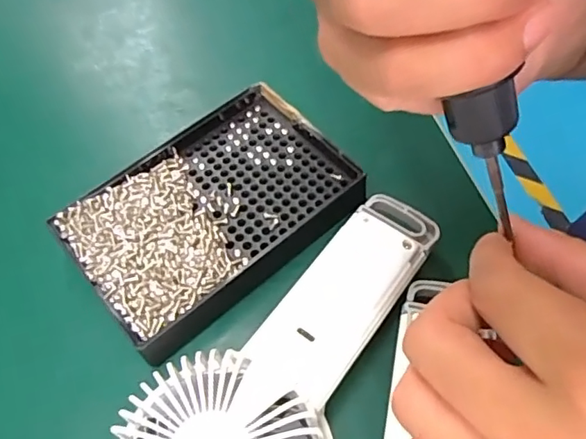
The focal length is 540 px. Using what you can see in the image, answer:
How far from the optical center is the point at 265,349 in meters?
0.22

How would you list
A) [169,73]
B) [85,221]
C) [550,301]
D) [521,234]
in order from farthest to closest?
[169,73]
[85,221]
[521,234]
[550,301]

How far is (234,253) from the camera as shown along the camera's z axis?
0.855 feet

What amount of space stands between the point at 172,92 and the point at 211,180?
84mm

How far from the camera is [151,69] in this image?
1.149 ft

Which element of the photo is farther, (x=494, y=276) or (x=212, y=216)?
(x=212, y=216)

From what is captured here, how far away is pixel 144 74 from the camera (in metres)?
0.35

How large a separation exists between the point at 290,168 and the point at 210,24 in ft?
0.47

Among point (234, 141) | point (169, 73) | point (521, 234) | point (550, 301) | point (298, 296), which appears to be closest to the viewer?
point (550, 301)

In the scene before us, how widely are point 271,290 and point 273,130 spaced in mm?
89

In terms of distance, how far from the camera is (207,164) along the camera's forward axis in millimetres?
290

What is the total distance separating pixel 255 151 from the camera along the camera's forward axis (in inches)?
11.56

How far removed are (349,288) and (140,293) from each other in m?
0.09

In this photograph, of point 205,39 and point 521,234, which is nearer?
point 521,234

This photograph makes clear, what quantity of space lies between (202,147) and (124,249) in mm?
75

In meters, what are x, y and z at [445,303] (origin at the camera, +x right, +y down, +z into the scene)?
(0.050, 0.027, 0.176)

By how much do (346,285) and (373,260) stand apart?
17 millimetres

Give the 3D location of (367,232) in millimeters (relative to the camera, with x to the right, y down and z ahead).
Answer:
(34, 6, 247)

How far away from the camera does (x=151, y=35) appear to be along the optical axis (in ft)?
1.20

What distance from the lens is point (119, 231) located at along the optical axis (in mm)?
260

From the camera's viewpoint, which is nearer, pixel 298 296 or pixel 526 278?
pixel 526 278

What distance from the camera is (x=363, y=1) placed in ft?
0.41

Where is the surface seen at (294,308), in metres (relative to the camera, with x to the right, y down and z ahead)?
(0.001, 0.038, 0.230)
